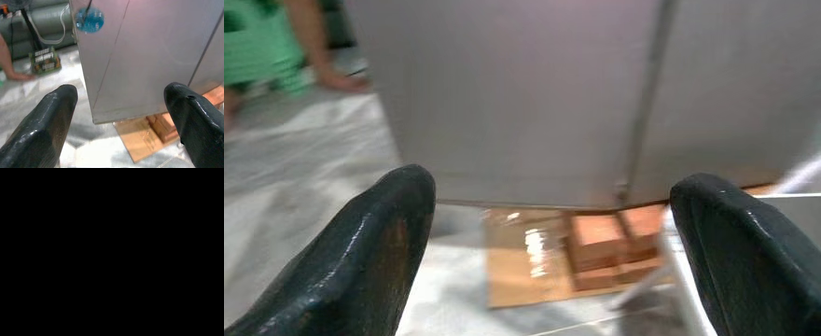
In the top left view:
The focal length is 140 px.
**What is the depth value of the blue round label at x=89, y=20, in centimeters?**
Approximately 32.1 centimeters.

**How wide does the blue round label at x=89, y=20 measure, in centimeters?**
It's about 6.4 centimeters across.

